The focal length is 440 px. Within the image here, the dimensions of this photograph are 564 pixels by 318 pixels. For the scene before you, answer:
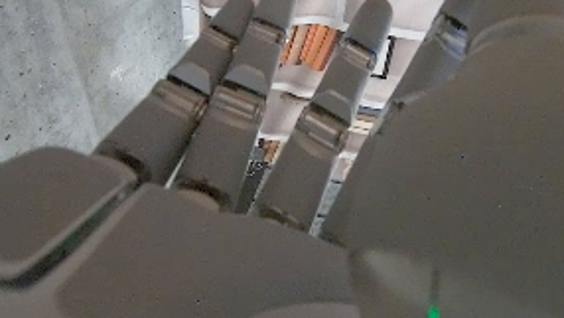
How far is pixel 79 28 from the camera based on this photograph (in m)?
0.790

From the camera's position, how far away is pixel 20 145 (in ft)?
2.374

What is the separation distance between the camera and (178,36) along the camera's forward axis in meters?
1.151

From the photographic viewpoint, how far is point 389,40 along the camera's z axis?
0.811 meters

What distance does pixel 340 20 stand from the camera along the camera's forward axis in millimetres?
823

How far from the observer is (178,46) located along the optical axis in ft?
3.814
